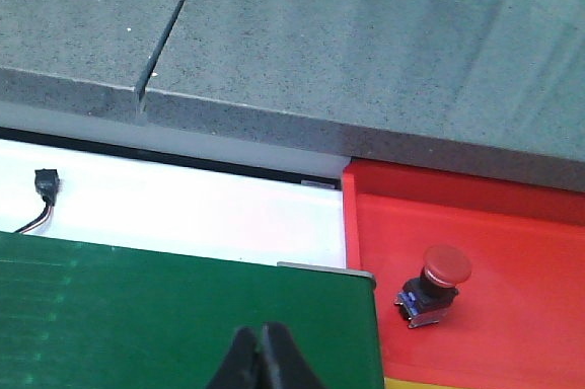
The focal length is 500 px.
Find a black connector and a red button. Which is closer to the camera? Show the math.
Black connector: pixel (48, 181), depth ≈ 49.1 cm
Red button: pixel (448, 267), depth ≈ 39.6 cm
Depths: 39.6 < 49.1
Closer: red button
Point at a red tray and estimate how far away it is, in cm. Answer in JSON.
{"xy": [509, 336], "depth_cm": 45.1}
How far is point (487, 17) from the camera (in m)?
0.694
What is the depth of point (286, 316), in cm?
35.7
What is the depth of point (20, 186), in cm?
50.3
